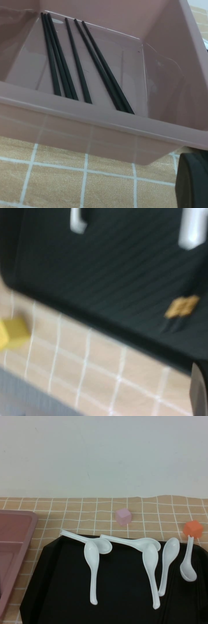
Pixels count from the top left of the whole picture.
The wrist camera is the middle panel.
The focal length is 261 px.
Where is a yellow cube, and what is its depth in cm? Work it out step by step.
Position in the image: (8, 333)
Opposite edges: (7, 318), (13, 347)
Apparent size = √((13 - 7)² + (347 - 318)²) = 30 px
True size ≈ 4.3 cm
Distance = focal length · true size / apparent size = 261 · 4.3 / 30 = 37.4 cm
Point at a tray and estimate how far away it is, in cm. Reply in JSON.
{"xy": [117, 266], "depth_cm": 29.4}
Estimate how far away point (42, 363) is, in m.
0.38
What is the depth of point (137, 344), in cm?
28.3
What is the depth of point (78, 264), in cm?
32.8
